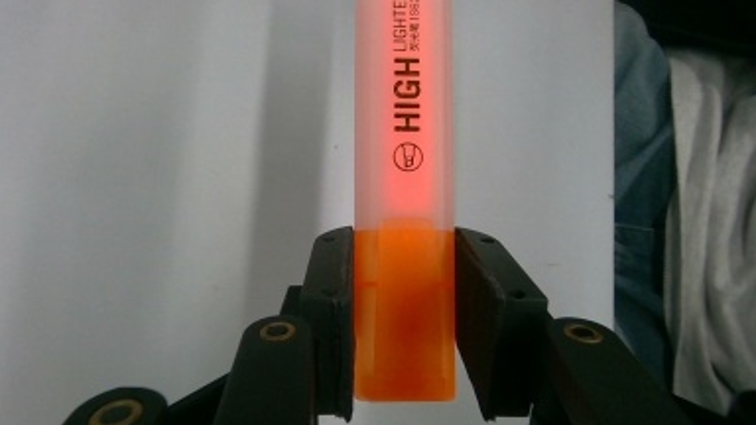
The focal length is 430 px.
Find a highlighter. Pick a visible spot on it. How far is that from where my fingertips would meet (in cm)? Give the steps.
Where the fingertips would meet: pixel (402, 264), depth ≈ 11.4 cm
Highlighter: pixel (404, 351), depth ≈ 8.4 cm
Ahead = object depth - fingertip depth = 8.4 - 11.4 = -3.0 cm
Right of the fingertips ≈ -0.2 cm
Down from the fingertips ≈ 1.5 cm
Straight-line distance = √(ahead² + right² + down²) = √((-3.0)² + (-0.2)² + 1.5²) = 3.4 cm
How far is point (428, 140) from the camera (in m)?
0.087
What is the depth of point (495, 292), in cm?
7.3
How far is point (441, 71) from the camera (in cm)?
8.9
